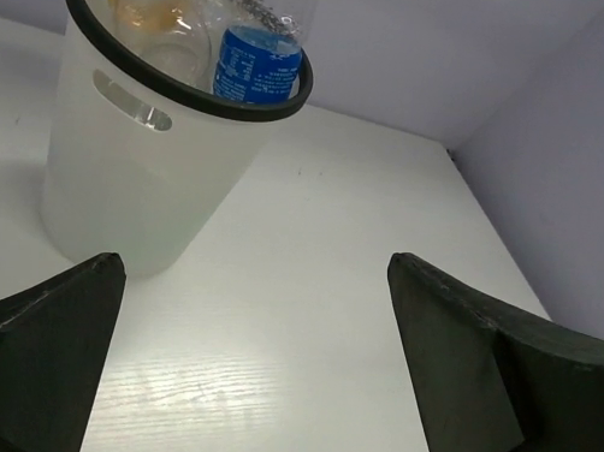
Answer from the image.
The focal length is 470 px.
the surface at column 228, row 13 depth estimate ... 36.6 centimetres
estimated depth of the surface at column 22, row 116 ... 50.8 centimetres
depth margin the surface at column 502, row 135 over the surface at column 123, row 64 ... 74.4 centimetres
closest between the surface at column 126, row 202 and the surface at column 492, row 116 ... the surface at column 126, row 202
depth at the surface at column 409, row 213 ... 81.2 centimetres
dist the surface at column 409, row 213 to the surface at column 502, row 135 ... 35.8 centimetres
